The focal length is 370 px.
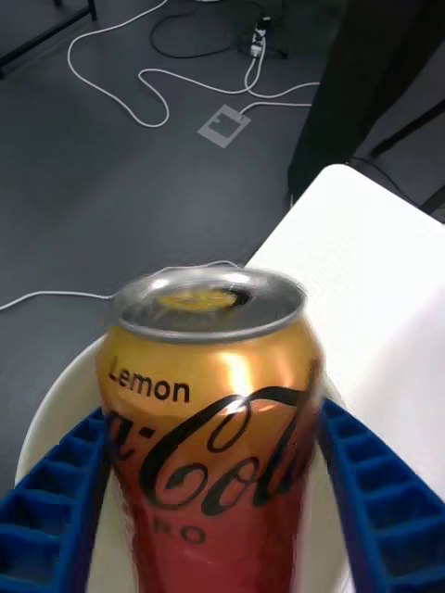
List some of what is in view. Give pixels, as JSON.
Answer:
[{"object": "can", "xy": [218, 426]}]

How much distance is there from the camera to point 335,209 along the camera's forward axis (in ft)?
2.01

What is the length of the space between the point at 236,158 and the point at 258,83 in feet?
1.69

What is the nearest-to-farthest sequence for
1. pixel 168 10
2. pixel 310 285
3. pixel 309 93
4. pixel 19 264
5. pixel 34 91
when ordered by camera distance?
pixel 310 285 → pixel 19 264 → pixel 34 91 → pixel 309 93 → pixel 168 10

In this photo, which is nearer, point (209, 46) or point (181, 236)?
point (181, 236)

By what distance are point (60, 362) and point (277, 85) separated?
165.1cm

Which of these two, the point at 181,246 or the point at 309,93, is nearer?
the point at 181,246

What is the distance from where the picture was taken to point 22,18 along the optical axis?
183.3 centimetres

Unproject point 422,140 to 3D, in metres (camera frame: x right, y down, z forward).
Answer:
(0.959, -0.754, 1.718)

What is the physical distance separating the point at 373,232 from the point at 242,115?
1.37 m

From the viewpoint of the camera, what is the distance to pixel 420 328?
54.1cm

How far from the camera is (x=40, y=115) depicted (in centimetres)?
162.8

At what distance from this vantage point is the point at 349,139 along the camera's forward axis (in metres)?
1.12

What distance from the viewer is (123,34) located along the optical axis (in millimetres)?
1886

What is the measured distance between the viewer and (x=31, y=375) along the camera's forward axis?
1.17 meters

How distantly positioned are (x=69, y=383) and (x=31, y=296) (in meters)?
1.19

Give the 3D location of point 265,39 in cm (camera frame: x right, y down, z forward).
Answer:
(24.1, -140.4, 195.3)

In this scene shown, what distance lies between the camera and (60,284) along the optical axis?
4.288 feet
